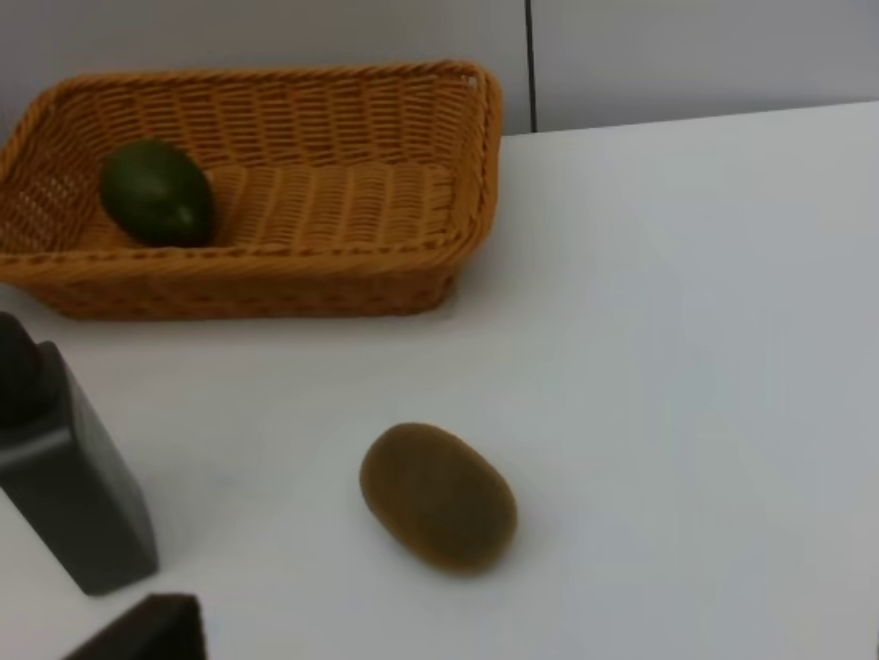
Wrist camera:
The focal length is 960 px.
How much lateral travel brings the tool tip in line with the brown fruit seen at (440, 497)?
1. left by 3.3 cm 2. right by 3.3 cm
1. left by 3.3 cm

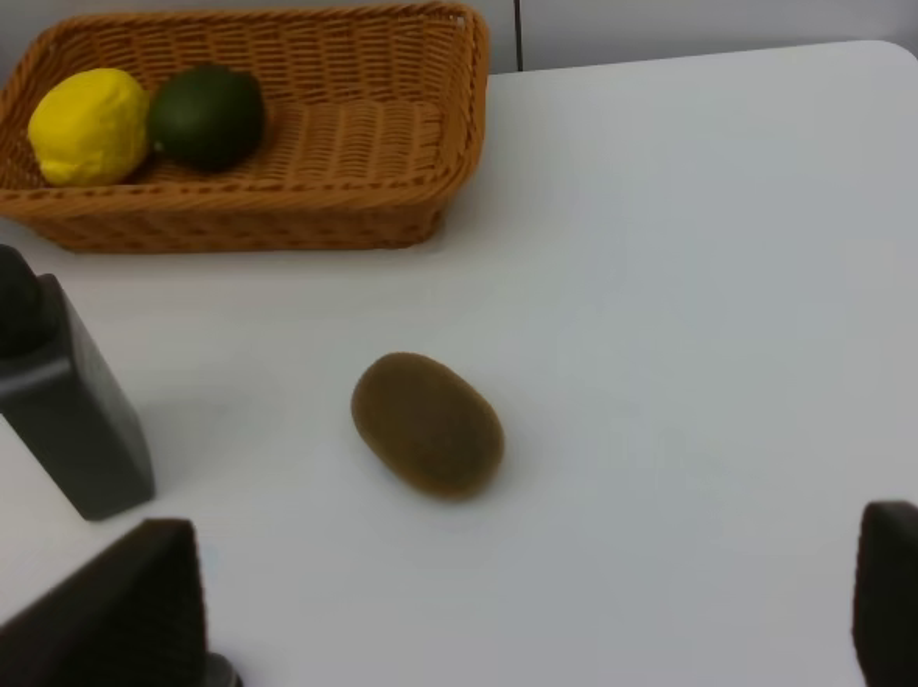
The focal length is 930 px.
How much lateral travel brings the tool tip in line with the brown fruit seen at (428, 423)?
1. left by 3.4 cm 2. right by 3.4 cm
1. left by 3.4 cm

